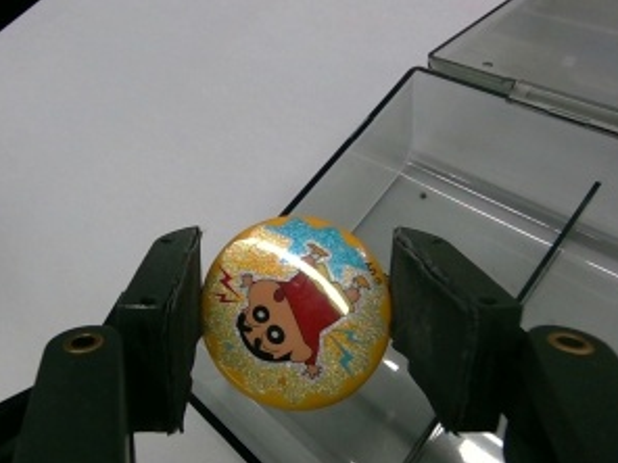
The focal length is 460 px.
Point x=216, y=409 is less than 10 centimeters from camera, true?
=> No.
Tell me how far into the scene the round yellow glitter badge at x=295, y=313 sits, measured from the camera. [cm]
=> 8.8 centimeters.
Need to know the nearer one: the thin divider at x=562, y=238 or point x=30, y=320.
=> The thin divider at x=562, y=238.
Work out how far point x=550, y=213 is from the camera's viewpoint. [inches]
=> 6.4 inches.
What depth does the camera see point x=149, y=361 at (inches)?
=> 2.7 inches.
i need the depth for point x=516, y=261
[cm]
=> 15.8 centimeters.
